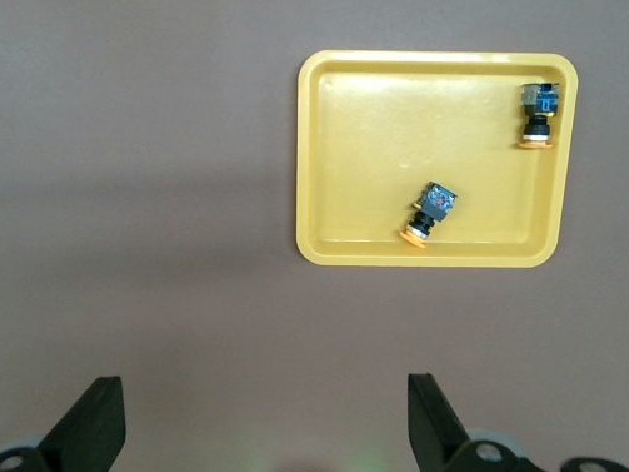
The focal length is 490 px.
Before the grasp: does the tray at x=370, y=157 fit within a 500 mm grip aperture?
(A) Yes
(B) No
(A) Yes
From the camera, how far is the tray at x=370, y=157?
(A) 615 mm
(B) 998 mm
(A) 615 mm
